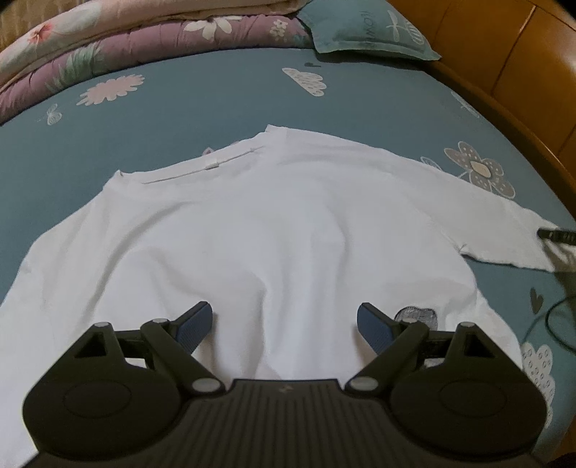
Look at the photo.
**Range to the spot at (292, 211) (millimeters)?**
251 mm

**Who's farther from the camera here, the spot at (453, 75) or the spot at (233, 298)?**
the spot at (453, 75)

**What's the range from the camera to the spot at (290, 289) (millimeters)?**
207 mm

**How far is the spot at (101, 313) from where the picture was taken (millimeters)?**
172 mm

**Is the separation between the spot at (212, 355) and the camera under 240 mm? (Y/N)**
Y

